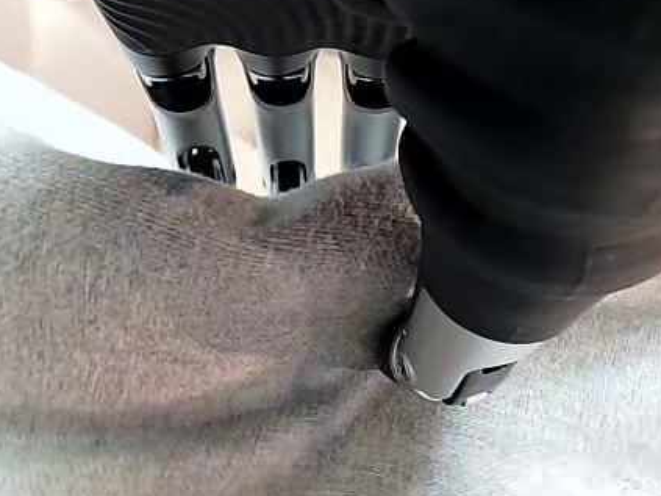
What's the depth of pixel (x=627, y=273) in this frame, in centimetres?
6.4 cm.

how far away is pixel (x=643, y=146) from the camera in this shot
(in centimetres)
5.0 cm.

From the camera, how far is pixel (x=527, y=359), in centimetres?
11.3 cm.

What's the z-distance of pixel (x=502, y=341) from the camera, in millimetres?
76 mm.

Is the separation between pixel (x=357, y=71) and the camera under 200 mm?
Yes.

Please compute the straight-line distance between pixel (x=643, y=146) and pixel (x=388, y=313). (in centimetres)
5.4 cm.

